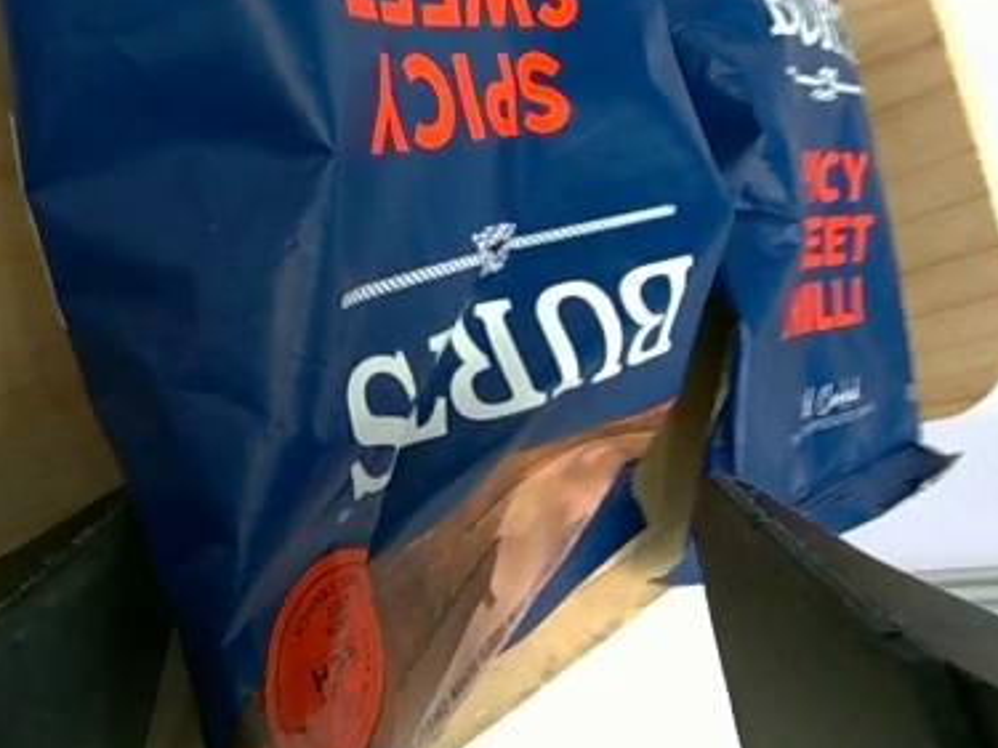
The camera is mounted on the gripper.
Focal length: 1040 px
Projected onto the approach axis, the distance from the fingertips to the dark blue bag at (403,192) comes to 25 millimetres.
